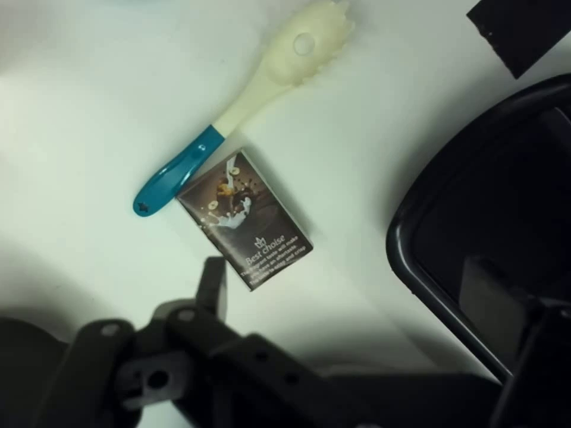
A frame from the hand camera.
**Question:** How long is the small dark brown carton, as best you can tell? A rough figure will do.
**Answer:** Estimated 74 mm.

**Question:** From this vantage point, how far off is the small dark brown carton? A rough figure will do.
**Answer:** Depth: 252 mm.

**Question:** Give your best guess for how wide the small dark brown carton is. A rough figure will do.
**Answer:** About 46 mm.

